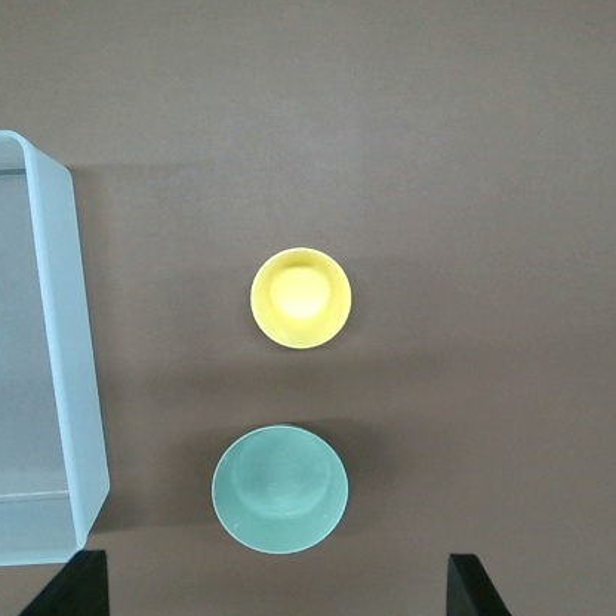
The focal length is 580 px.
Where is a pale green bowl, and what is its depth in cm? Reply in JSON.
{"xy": [280, 483], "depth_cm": 55.2}
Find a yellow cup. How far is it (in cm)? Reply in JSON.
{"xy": [301, 293], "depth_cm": 50.6}
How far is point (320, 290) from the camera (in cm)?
50.6
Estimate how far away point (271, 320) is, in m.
0.50
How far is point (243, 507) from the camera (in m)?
0.55
